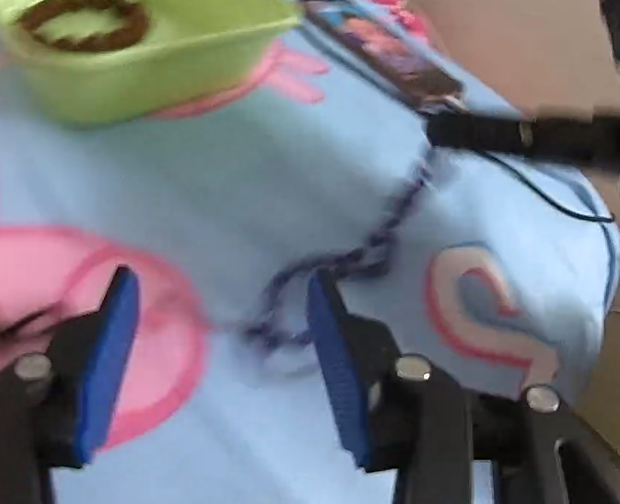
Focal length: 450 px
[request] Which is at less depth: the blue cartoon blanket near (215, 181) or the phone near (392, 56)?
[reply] blue cartoon blanket
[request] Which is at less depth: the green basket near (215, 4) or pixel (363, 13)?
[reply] green basket near (215, 4)
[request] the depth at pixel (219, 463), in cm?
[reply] 13.9
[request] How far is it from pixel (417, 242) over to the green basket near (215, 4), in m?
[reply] 0.209
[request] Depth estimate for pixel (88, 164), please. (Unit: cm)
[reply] 18.8
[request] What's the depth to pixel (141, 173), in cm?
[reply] 19.8
